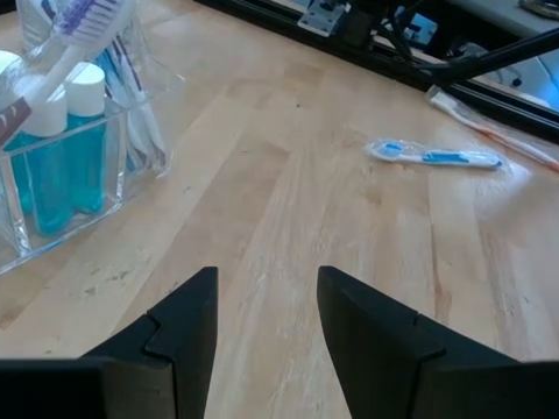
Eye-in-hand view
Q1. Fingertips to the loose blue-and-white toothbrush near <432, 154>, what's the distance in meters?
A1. About 0.373 metres straight-line.

